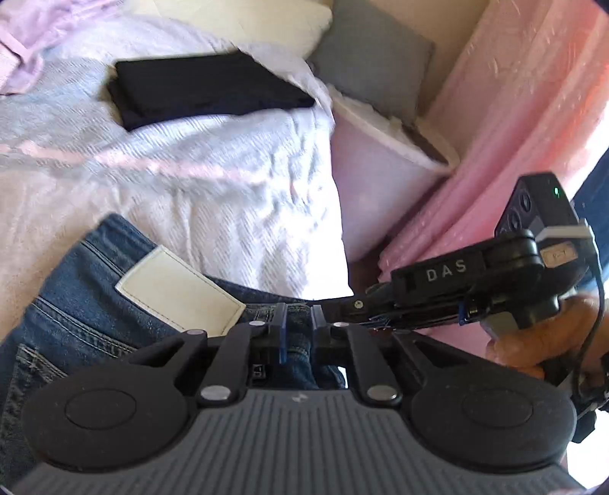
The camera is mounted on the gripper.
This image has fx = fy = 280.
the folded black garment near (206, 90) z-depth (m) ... 0.423
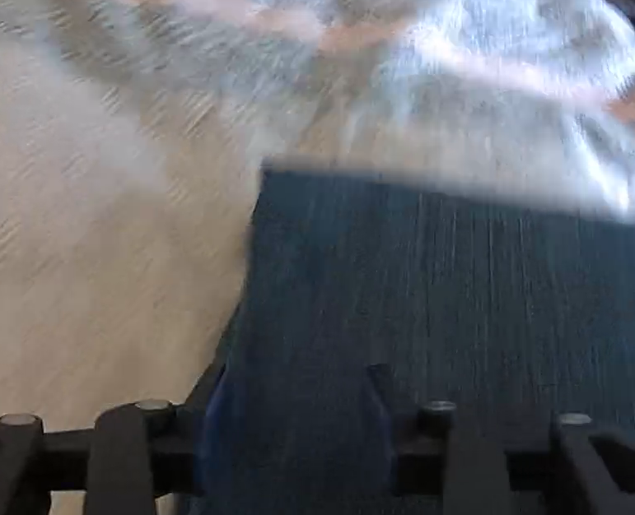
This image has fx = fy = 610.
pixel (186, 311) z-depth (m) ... 0.246
